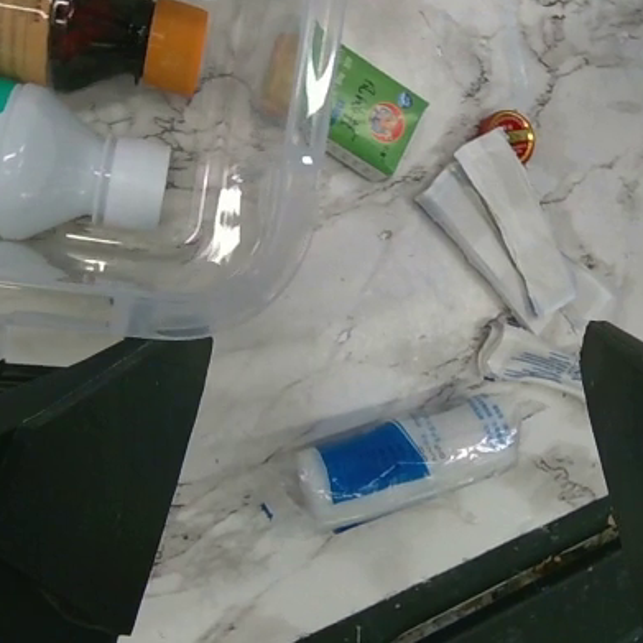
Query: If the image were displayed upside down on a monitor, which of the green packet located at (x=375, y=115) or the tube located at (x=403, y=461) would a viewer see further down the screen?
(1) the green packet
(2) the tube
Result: 1
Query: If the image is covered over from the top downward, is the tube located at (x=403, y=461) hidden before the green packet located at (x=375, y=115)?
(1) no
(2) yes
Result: 1
